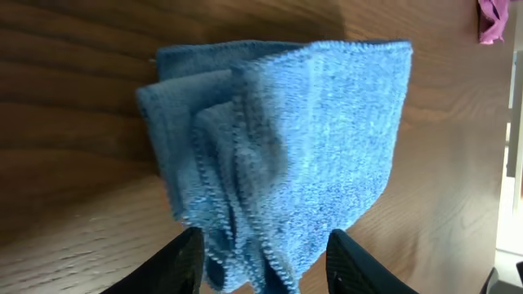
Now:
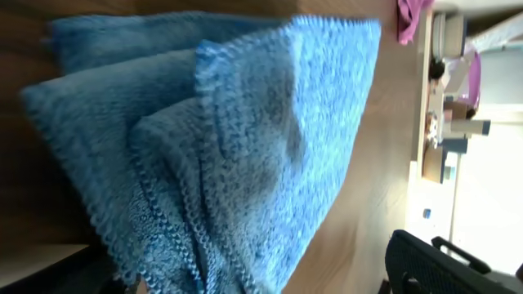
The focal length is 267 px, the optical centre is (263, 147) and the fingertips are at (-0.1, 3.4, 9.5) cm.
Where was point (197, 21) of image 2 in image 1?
[250, 47]
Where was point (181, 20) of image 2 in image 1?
[238, 46]
